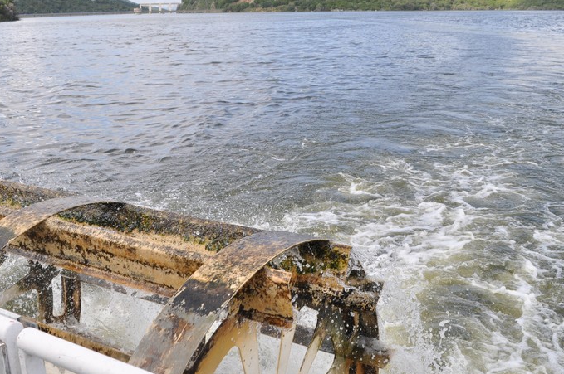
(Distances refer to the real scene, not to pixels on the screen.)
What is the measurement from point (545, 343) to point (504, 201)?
12.8 feet

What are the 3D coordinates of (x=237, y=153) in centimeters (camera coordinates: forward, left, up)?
(1140, 92, 69)

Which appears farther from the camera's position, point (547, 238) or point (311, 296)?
point (547, 238)

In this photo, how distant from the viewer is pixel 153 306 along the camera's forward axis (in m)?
6.15

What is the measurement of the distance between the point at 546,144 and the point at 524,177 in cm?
243

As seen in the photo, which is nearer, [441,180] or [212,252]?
[212,252]

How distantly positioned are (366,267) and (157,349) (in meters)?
4.22

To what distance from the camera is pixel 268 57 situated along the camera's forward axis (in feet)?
93.2

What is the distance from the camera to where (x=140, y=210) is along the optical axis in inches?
184

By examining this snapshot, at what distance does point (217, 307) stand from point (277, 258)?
2.72 feet

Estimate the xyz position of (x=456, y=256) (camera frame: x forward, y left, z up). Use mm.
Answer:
(7043, -2178, -873)

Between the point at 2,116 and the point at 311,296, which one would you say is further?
the point at 2,116

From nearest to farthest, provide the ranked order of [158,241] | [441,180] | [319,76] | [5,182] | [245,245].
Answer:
[245,245], [158,241], [5,182], [441,180], [319,76]

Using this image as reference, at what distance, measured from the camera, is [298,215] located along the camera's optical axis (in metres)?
8.21

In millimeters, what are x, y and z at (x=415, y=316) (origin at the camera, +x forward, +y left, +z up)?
(5813, -1383, -1343)

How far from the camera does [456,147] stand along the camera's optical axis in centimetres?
1192

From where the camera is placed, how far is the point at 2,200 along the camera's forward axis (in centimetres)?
545

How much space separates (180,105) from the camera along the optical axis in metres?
16.2

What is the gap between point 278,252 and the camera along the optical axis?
11.3 ft

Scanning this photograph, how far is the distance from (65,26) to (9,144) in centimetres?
7078

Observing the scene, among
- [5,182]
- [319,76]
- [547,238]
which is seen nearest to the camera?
[5,182]

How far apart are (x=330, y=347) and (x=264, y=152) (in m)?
7.34

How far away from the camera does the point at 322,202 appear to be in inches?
343
